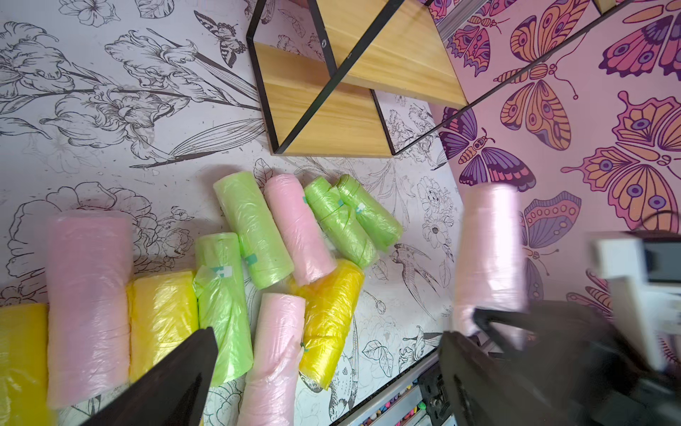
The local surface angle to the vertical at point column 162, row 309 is 85°.
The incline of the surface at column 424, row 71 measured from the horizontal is 2°.
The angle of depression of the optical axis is 50°.
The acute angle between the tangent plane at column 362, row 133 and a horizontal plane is 1°.
